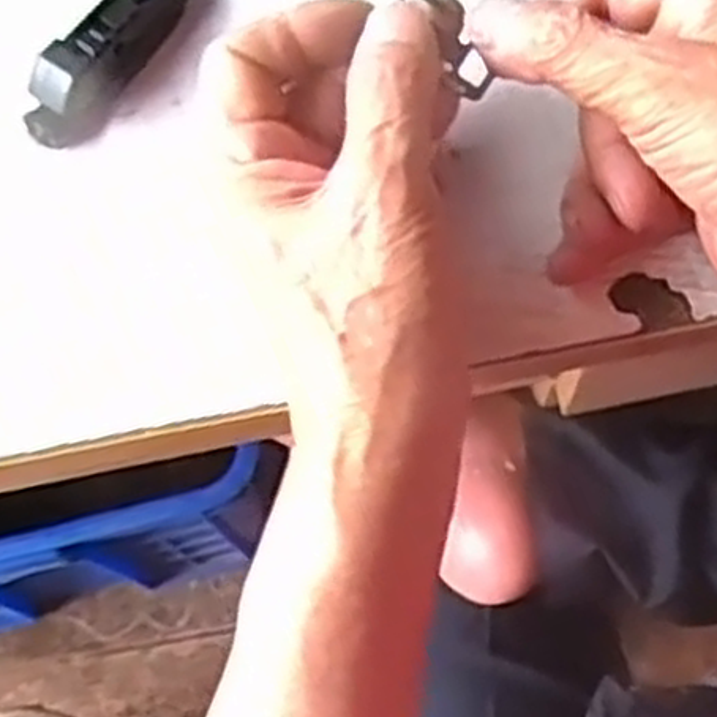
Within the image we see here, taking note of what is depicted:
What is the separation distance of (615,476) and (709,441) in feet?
0.156

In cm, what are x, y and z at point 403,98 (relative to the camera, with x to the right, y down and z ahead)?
(1.2, -6.9, 31.9)

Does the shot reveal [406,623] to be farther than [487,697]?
No

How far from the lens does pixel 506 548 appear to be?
0.541m

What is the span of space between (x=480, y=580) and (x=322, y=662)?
242 mm

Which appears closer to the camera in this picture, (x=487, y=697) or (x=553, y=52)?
(x=553, y=52)

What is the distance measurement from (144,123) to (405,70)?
126mm

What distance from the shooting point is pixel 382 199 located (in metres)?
0.307

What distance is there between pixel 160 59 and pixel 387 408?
17.6cm

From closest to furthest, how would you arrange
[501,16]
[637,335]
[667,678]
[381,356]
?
[381,356]
[501,16]
[637,335]
[667,678]

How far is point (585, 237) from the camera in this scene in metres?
0.368

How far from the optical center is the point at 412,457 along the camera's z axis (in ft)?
1.036

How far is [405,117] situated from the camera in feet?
1.041

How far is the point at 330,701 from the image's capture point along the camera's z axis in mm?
314

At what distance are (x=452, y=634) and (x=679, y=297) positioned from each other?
23.4 centimetres

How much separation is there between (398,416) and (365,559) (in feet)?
0.131

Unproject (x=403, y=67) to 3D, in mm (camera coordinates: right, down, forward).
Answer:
(12, -79, 323)

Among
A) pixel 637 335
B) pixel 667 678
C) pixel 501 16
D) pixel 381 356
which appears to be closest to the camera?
pixel 381 356

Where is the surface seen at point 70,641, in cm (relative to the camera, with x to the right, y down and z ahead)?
(-27.2, 26.8, 110.8)

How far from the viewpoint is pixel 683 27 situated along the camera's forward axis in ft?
1.101

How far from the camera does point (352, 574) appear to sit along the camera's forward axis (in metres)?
0.313

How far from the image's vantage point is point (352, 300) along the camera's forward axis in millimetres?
308

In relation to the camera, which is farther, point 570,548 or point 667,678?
point 667,678
